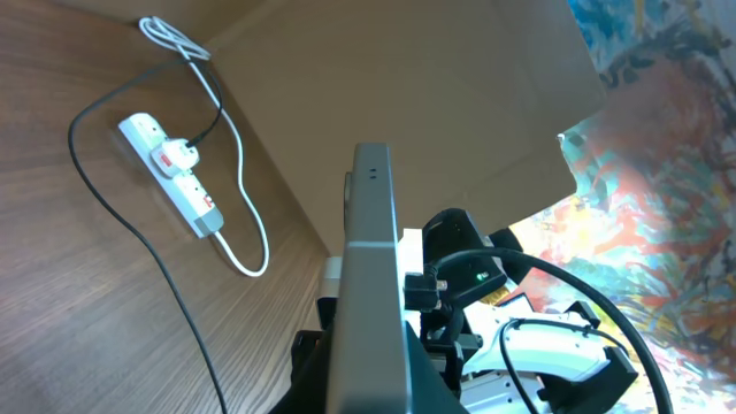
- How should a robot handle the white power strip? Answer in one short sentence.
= Grip it gently by the sides of its casing, without pulling on the cords or touching the socket openings.
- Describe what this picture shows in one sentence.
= A tilted view shows a white power strip with a plug in it on a brown wood-grain surface, with robotic equipment, black cables, plain beige panels and a colourful paint-splashed surface nearby.
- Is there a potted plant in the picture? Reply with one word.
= No
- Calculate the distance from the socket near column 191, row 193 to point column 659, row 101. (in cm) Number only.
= 248.2
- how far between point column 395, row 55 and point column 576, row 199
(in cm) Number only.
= 187.3
